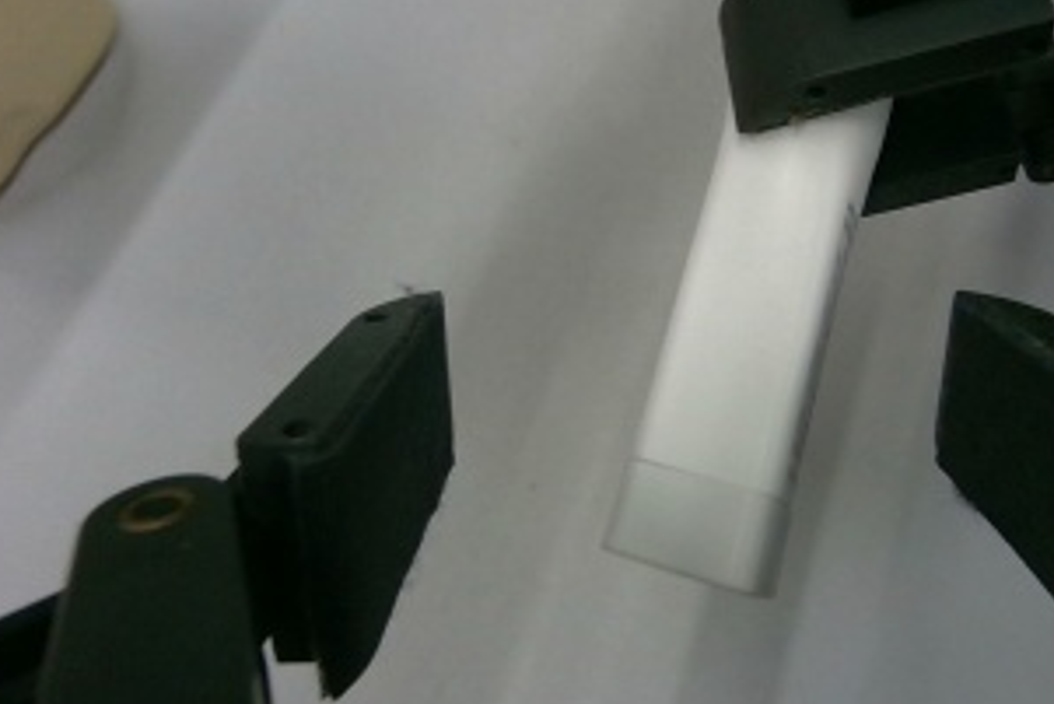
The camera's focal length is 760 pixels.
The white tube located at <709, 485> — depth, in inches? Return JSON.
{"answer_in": 3.6}
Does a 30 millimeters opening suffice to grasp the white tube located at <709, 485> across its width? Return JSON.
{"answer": true}
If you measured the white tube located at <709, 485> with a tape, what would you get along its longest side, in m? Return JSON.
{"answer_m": 0.059}
